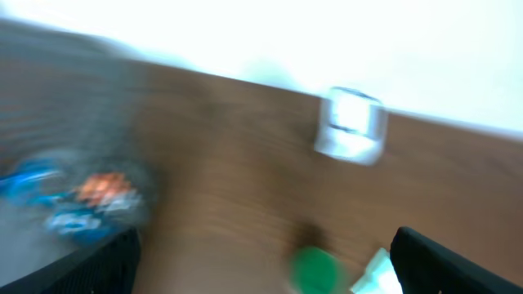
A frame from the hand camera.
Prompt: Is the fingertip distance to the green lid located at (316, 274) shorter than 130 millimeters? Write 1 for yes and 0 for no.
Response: 0

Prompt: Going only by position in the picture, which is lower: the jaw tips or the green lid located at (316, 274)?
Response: the green lid located at (316, 274)

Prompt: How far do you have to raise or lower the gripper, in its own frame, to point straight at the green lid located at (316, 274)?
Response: 245 millimeters down

